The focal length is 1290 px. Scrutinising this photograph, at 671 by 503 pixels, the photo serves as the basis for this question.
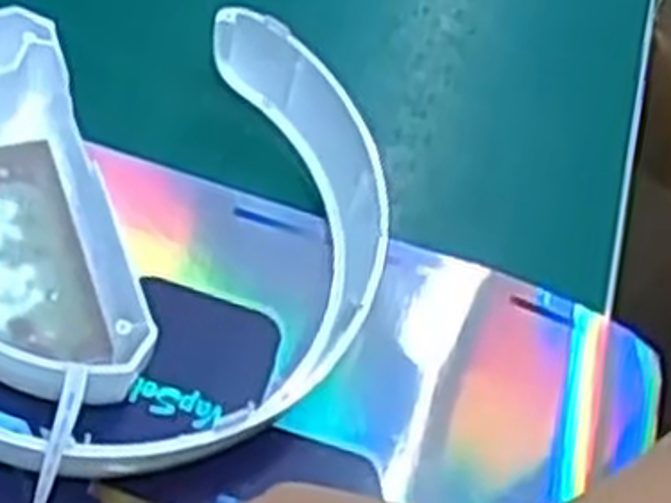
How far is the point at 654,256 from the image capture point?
53.9 cm

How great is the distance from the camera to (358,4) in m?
0.467

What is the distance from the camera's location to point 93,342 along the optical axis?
1.183ft

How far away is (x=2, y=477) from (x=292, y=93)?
0.150 meters

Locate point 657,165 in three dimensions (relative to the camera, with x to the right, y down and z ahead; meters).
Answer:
(0.118, -0.032, 0.510)

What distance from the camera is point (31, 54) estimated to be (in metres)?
0.398

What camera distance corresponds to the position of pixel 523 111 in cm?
45.5

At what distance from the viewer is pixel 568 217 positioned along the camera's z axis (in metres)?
0.429

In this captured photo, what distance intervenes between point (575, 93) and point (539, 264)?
86 millimetres

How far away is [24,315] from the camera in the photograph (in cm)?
35.8

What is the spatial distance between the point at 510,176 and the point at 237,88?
0.094m

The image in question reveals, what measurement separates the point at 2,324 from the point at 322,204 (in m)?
0.108

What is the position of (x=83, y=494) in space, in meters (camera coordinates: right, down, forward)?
(-0.067, 0.065, 0.338)

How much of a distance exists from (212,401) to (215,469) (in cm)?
2.0

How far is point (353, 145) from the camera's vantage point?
390 millimetres

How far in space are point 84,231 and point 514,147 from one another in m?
0.150

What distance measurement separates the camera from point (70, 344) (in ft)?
1.171

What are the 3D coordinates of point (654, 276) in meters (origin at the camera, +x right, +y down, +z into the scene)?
(0.126, 0.010, 0.546)
